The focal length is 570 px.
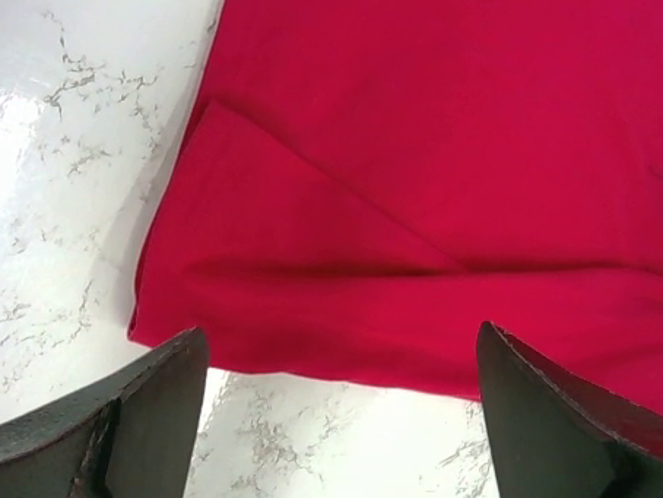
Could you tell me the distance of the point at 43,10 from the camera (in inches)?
9.53

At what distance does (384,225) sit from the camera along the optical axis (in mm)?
317

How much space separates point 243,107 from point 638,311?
315 mm

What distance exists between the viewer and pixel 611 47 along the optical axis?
35.8cm

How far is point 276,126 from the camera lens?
0.29 meters

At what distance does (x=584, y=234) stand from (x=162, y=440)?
33.5 centimetres

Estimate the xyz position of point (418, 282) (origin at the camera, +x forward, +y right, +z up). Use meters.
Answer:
(0.327, 0.050, -0.019)

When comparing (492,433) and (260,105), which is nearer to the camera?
(492,433)

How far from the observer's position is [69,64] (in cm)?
24.9

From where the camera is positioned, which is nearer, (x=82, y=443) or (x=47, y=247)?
(x=82, y=443)

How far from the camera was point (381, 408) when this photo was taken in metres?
0.34

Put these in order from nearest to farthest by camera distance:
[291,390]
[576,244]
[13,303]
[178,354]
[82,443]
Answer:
[82,443] < [178,354] < [13,303] < [291,390] < [576,244]

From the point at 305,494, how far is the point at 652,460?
302mm

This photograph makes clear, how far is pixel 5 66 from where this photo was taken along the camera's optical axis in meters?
0.24

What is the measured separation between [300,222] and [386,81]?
0.09 metres

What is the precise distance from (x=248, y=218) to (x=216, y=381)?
0.09m

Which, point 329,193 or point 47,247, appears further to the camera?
point 329,193

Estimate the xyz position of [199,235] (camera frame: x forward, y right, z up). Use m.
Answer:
(0.276, -0.063, 0.006)

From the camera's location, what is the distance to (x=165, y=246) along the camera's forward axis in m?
0.27

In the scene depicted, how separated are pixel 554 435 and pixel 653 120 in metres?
0.36

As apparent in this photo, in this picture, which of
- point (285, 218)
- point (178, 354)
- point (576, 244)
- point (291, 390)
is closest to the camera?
point (178, 354)

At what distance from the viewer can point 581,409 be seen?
0.09 meters

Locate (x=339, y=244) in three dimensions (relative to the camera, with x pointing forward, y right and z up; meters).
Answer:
(0.308, 0.004, 0.002)
